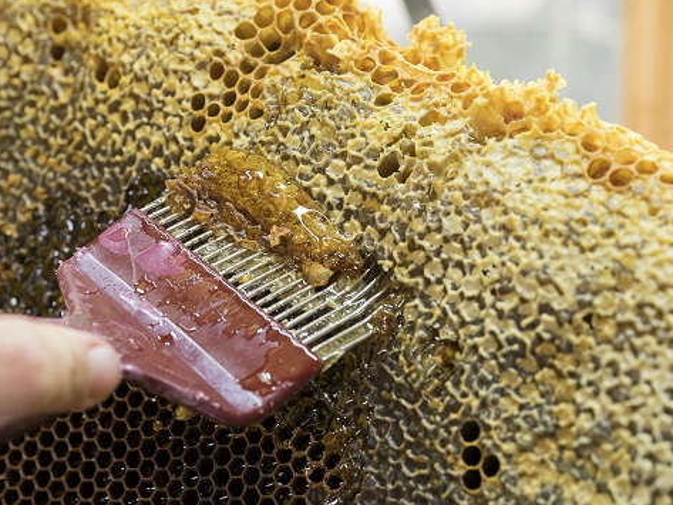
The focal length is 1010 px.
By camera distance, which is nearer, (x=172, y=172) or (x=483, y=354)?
(x=483, y=354)

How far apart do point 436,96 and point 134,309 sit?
368 millimetres

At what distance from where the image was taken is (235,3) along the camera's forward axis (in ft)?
3.70

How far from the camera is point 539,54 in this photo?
3.24 metres

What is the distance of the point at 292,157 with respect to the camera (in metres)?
1.05

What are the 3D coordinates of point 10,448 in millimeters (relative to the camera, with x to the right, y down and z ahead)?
(-364, 220, 1109)

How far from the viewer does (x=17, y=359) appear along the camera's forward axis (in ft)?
2.06

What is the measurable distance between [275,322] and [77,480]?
13.1 inches

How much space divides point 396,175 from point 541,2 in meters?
2.30

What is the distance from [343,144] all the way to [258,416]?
0.31 metres

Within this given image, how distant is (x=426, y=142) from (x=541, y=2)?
2.29m

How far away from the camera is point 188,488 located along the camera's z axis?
1022mm

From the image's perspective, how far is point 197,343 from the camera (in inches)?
35.0

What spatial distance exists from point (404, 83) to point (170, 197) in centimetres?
27

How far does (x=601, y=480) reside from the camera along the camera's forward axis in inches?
34.2

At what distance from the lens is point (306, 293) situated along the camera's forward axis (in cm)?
96

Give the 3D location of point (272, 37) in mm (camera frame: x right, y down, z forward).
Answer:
(-70, -234, 1103)

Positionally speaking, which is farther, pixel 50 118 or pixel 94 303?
pixel 50 118

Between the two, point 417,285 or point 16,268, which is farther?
point 16,268

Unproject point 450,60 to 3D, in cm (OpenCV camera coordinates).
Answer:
(12, -20, 107)

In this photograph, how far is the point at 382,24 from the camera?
111 centimetres
